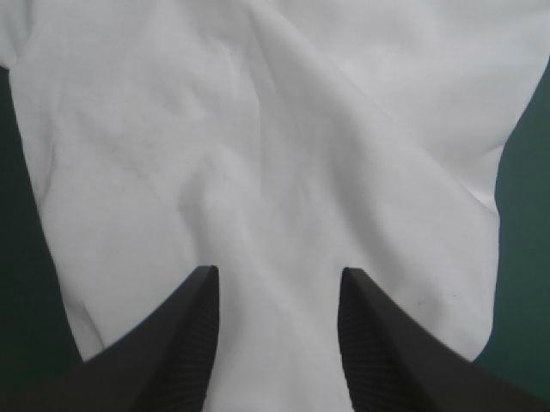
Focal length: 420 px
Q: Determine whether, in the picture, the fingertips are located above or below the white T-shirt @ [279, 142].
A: below
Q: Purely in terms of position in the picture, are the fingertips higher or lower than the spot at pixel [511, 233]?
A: lower
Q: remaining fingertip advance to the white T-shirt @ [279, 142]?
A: around 11.7 centimetres
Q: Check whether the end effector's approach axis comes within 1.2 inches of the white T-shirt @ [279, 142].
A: yes
